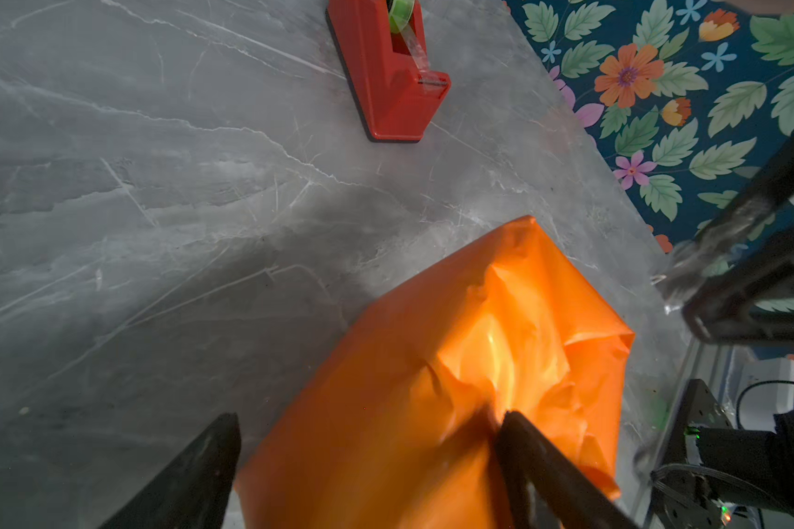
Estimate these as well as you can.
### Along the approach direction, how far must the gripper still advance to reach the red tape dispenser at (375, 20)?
roughly 23.1 cm

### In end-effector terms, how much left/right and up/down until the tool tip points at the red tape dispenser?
0.1 cm to the right, 12.8 cm up

